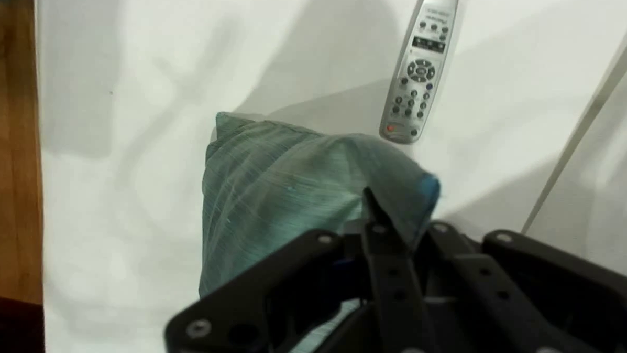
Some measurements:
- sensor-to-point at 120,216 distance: 49 cm
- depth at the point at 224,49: 42 cm
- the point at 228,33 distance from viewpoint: 41 cm
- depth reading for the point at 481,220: 48 cm
